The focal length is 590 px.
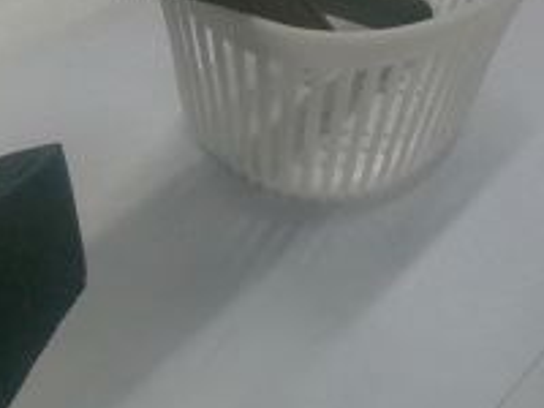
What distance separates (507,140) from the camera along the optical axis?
0.248 metres

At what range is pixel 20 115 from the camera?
0.802 ft

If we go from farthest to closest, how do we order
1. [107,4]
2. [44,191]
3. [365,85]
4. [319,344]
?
[107,4] → [319,344] → [365,85] → [44,191]

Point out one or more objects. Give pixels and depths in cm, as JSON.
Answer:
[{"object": "white slatted basket", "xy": [360, 72], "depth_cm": 15.8}]

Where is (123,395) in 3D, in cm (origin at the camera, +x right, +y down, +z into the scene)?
(-4.6, 6.0, 19.0)

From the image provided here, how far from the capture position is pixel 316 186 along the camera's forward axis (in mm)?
212

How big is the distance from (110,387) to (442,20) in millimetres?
147

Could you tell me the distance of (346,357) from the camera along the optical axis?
19.7 centimetres

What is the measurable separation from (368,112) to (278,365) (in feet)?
0.288

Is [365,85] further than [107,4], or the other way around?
[107,4]

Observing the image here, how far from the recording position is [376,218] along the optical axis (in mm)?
225

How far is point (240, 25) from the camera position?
150mm

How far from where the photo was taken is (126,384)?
19.2 cm

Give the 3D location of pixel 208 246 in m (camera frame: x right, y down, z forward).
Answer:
(-0.022, 0.015, 0.217)

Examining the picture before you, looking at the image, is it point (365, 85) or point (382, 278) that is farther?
point (382, 278)

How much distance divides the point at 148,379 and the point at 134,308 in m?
0.025

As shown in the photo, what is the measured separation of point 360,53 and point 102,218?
119 mm

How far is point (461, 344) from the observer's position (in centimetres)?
20.1
